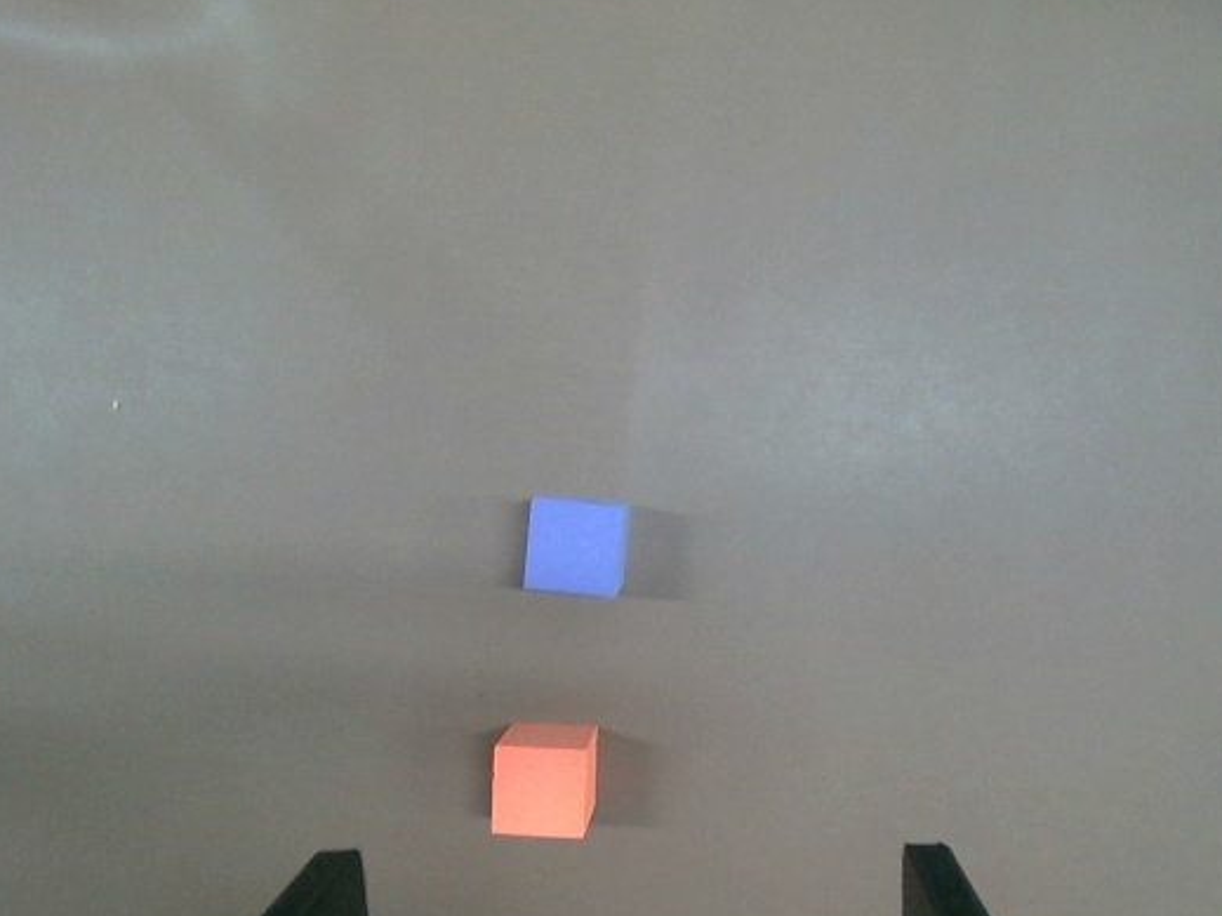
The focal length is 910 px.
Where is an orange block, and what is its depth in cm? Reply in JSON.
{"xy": [545, 780], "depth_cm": 60.4}
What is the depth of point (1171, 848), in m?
0.658
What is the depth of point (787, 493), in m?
0.648
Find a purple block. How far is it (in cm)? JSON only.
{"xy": [578, 547], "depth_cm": 59.2}
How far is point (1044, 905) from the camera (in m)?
0.663
